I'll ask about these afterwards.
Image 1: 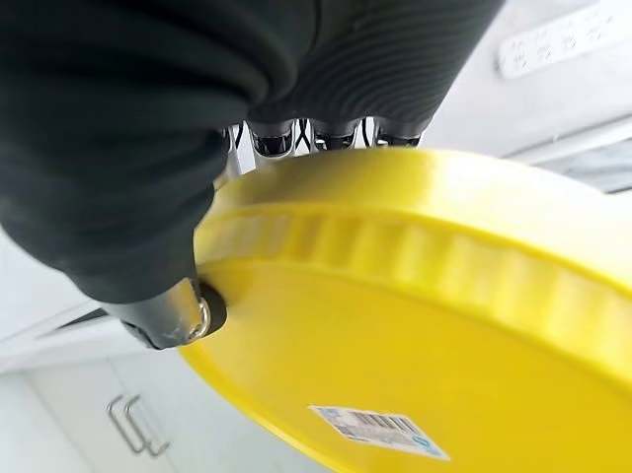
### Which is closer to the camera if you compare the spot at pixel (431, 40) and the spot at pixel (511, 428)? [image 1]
The spot at pixel (431, 40).

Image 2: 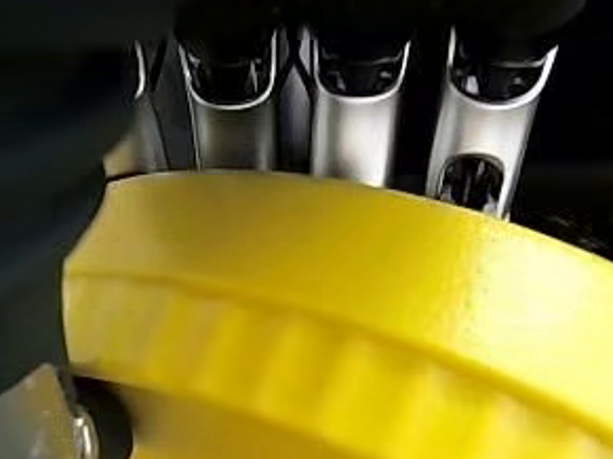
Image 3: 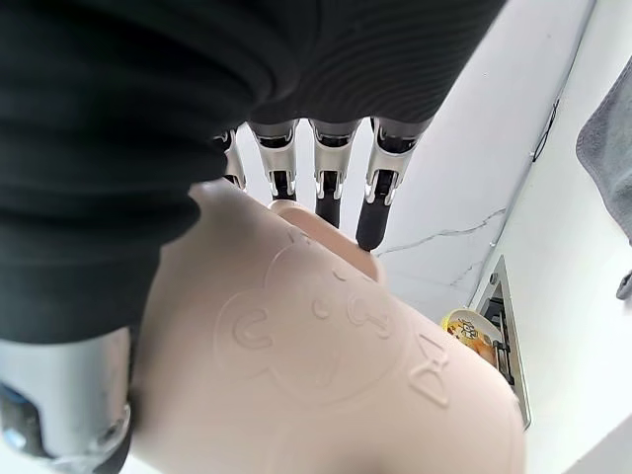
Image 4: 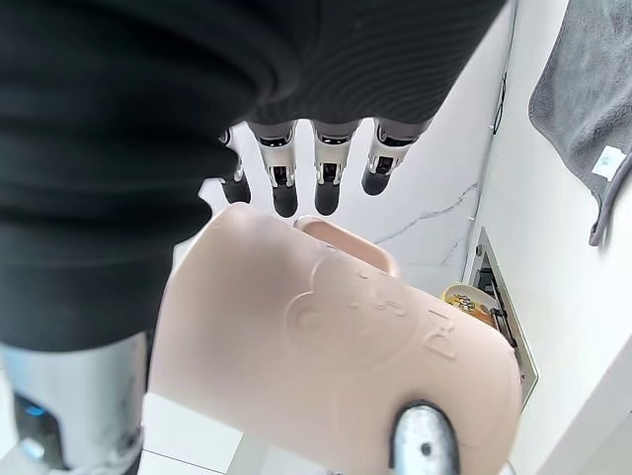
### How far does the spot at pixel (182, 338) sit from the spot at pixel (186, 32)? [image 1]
Just about 79 millimeters.

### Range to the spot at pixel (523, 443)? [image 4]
The depth is 416 millimeters.

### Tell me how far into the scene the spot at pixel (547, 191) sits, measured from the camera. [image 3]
It's 523 millimeters away.

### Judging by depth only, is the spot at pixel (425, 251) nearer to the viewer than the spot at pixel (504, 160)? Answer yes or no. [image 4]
no

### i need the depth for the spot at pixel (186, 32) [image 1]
42 millimeters.

